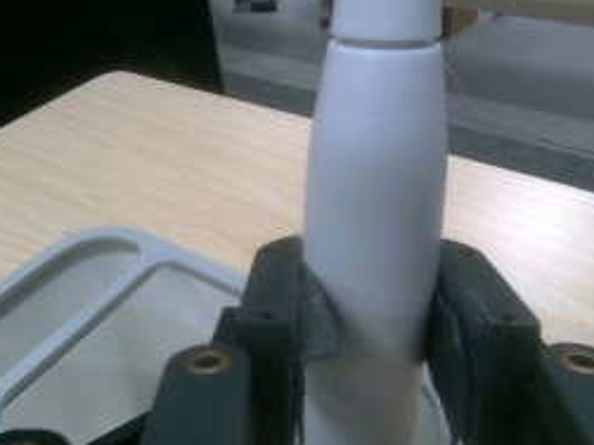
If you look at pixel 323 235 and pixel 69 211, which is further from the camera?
pixel 69 211

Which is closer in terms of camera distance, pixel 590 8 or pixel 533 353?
pixel 533 353

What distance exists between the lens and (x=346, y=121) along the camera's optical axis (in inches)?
3.22

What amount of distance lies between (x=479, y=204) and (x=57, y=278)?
0.272 metres

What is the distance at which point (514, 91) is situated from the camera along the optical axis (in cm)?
187.0

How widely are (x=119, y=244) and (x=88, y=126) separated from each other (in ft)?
1.105

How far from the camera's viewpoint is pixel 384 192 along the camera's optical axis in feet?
0.269

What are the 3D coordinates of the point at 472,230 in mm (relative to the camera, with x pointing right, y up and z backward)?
(115, -6, -333)

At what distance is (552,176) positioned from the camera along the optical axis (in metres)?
1.494

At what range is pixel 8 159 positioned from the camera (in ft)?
1.474

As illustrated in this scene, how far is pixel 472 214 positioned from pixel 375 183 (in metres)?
0.284

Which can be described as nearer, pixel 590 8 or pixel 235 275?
pixel 235 275

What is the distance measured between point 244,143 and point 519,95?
5.555 feet

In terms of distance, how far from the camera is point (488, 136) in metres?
1.676

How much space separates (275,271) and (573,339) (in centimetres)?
23.5

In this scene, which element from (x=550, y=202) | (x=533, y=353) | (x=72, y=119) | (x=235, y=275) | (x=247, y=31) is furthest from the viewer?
(x=247, y=31)

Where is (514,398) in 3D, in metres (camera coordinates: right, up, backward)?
(0.032, -0.026, -0.073)

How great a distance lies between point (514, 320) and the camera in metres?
0.072

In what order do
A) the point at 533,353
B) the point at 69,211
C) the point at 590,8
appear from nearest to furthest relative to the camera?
the point at 533,353, the point at 69,211, the point at 590,8

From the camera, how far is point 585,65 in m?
1.976

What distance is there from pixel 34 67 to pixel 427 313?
3.781 ft

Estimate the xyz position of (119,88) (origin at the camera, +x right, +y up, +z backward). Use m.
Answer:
(-0.181, 0.136, -0.538)

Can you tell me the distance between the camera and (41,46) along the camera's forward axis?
1.053m
